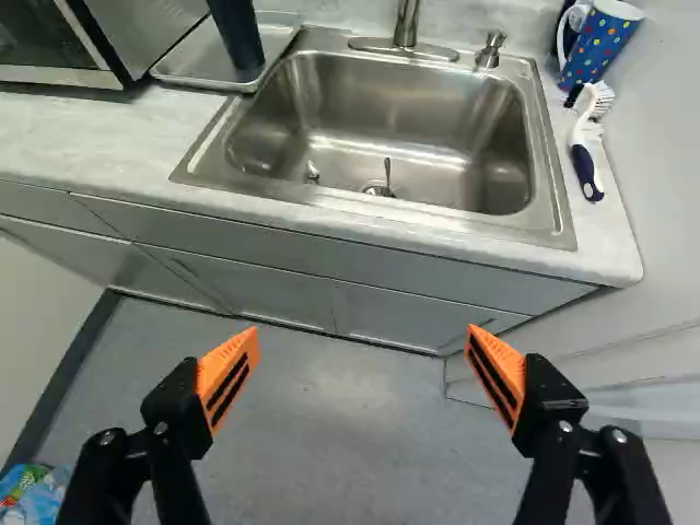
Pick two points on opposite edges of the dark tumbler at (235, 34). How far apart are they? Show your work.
Actual span ≈ 7.2 cm
Edges: (222, 37), (258, 29)
Span in pixels = √((258 − 222)² + (37 − 29)²) = 37 px
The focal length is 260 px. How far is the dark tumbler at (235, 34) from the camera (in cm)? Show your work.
Distance from the camera = focal length × actual span ÷ span in pixels = 260 × 7.2 ÷ 37 = 50.6 cm
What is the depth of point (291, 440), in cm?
99.2
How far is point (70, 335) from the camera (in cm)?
104.7
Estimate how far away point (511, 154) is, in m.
0.532
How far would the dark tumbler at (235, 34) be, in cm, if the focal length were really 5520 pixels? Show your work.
Distance from the camera = focal length × actual span ÷ span in pixels = 5520 × 7.2 ÷ 37 = 1074.2 cm
